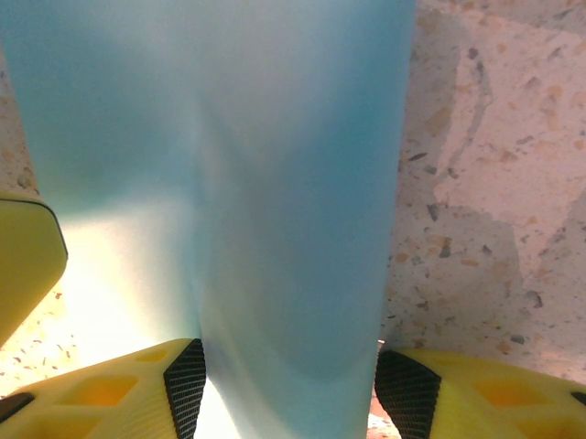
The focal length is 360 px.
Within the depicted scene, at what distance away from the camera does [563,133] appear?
64mm

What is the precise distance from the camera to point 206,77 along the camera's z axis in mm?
71

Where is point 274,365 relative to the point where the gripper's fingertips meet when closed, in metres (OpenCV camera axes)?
(-0.007, 0.003, 0.001)

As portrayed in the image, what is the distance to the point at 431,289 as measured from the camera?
0.079 metres

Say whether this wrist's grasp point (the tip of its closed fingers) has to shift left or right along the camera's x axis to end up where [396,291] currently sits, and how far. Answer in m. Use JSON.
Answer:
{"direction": "right", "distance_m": 0.022}

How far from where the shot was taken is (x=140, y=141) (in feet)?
0.261

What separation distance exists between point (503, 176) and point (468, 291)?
26 mm

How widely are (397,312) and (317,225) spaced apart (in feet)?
0.091

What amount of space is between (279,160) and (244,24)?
26mm

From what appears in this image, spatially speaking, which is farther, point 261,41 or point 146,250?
point 146,250

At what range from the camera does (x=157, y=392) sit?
6.5 centimetres

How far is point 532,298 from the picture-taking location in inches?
2.96

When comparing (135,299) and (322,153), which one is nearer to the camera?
(322,153)

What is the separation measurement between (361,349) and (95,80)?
0.086 metres

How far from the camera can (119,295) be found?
0.097 metres

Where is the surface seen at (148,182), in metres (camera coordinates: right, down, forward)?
(-0.034, -0.009, 0.083)

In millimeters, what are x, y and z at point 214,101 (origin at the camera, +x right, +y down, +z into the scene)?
(-16, -25, 73)

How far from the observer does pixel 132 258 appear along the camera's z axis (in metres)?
0.092

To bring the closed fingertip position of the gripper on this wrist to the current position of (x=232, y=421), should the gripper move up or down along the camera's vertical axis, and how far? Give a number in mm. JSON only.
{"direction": "down", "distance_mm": 24}

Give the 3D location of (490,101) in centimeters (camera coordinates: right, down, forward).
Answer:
(3.5, -2.2, 6.4)

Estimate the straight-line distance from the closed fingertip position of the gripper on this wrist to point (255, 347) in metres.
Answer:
0.012

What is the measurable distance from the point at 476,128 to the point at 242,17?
1.89 inches

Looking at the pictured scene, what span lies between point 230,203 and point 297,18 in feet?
0.130

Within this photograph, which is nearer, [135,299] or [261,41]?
[261,41]

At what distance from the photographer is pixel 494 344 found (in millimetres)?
81
